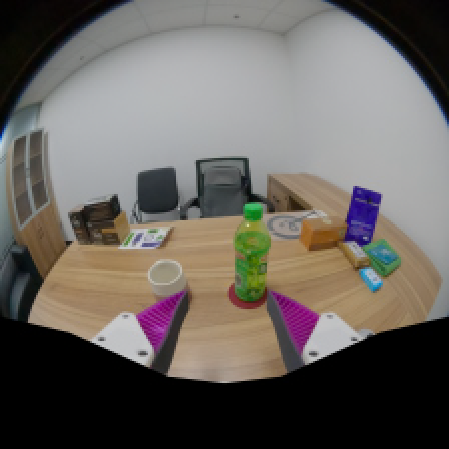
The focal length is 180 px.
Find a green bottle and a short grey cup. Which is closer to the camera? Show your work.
Green bottle: at (251, 255), depth ≈ 28.7 cm
Short grey cup: at (165, 275), depth ≈ 36.1 cm
Compare the depths: 28.7 < 36.1
Closer to the camera: green bottle
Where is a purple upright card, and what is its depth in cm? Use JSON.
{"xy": [361, 213], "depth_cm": 44.8}
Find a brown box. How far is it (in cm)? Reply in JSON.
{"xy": [321, 235], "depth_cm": 45.9}
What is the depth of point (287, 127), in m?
1.485
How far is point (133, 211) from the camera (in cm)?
144.1
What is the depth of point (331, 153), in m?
1.102
